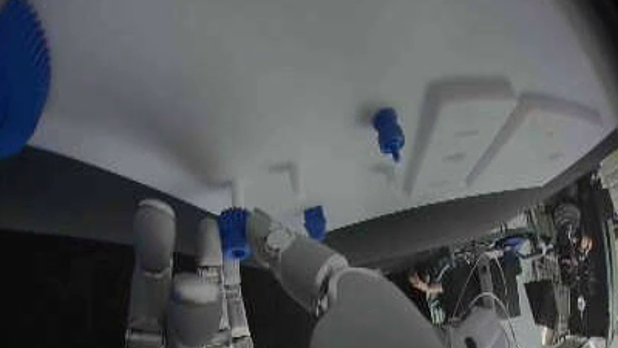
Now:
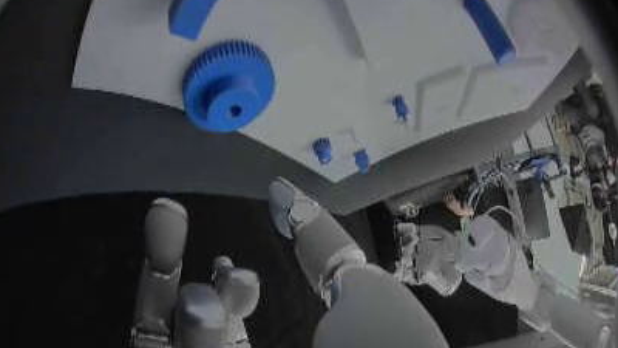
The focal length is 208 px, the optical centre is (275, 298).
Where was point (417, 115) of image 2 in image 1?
[414, 160]
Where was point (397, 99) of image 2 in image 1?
[386, 115]
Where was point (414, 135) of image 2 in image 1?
[399, 198]
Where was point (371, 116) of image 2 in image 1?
[332, 145]
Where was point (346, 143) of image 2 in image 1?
[288, 190]
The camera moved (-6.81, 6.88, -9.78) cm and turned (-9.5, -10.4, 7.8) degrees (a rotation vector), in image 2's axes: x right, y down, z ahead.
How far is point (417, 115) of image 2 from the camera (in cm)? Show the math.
Match in image 1: (414, 160)
Lens distortion: too large to triangulate
Depth by eye ≈ 18.0 cm
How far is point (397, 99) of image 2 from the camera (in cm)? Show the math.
Match in image 1: (386, 115)
Lens distortion: too large to triangulate
Depth by eye ≈ 15.5 cm
